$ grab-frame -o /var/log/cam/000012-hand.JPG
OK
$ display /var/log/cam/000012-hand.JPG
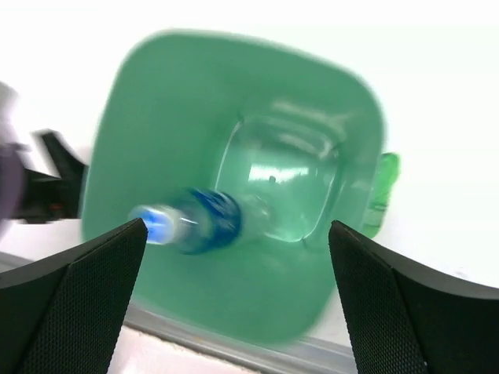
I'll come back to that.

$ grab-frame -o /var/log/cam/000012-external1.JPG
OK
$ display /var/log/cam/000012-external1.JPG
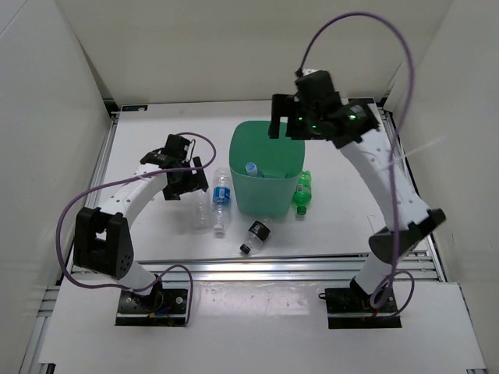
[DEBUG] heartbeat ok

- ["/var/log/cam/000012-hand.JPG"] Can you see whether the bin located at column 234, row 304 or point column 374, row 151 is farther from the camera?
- the bin located at column 234, row 304
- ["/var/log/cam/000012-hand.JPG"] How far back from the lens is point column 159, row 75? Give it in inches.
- around 10 inches
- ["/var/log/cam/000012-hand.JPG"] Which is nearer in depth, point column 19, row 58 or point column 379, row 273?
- point column 379, row 273
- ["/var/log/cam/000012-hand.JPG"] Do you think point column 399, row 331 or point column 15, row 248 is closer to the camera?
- point column 399, row 331
